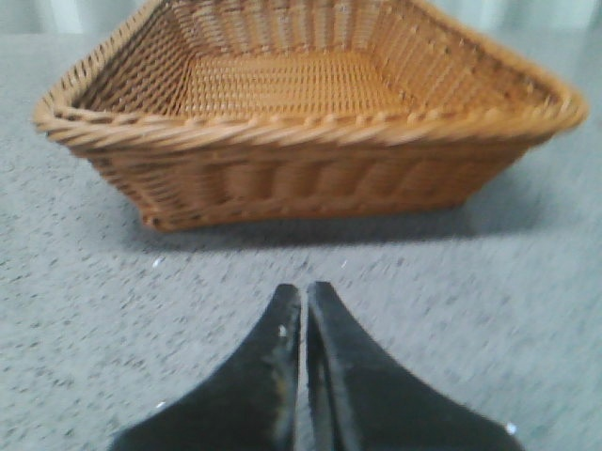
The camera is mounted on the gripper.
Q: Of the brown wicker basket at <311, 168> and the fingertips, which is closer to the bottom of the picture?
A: the fingertips
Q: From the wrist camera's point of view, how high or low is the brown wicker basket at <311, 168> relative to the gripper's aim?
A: 16 mm up
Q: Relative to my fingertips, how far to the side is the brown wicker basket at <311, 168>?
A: 6 mm right
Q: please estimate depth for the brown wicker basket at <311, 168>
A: 203 mm
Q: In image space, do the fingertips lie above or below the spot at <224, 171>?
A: below
